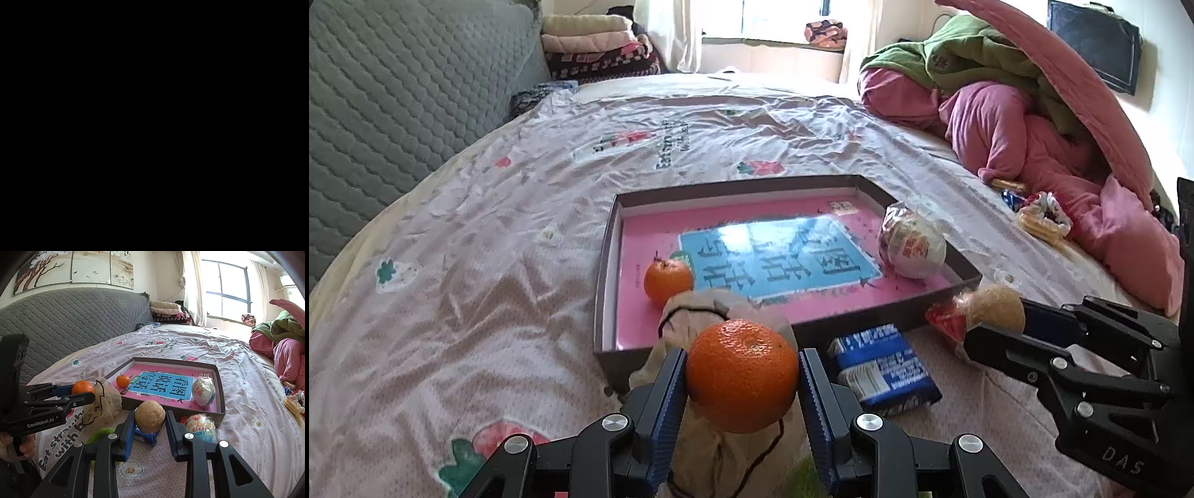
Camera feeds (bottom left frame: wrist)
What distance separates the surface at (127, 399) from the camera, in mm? about 225 mm
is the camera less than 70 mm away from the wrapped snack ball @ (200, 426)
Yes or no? no
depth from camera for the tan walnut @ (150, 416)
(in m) about 0.104 m
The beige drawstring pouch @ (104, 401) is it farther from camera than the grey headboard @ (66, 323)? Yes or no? no
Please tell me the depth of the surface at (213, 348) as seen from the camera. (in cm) about 56.3 cm
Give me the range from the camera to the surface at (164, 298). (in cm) about 222.6 cm
